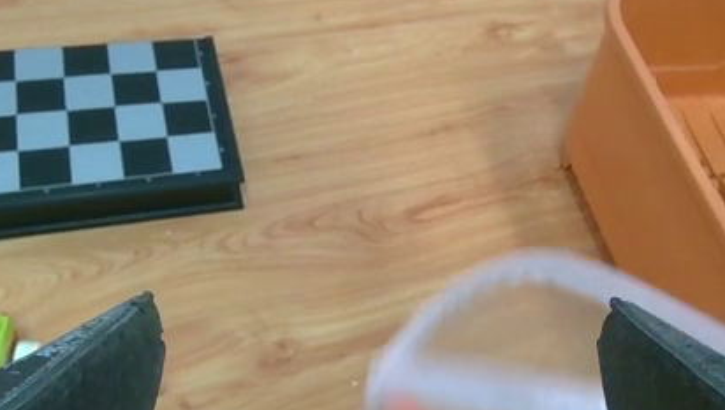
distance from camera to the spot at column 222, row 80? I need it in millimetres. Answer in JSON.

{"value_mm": 688}

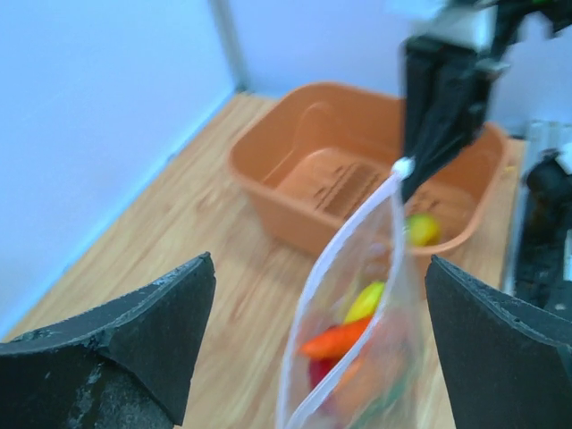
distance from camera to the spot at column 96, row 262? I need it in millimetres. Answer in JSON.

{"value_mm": 734}

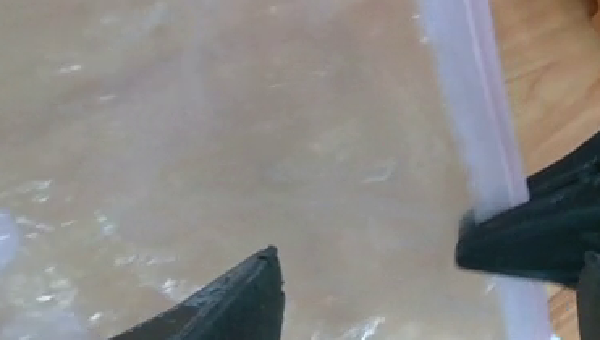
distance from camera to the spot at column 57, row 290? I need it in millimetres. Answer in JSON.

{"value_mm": 311}

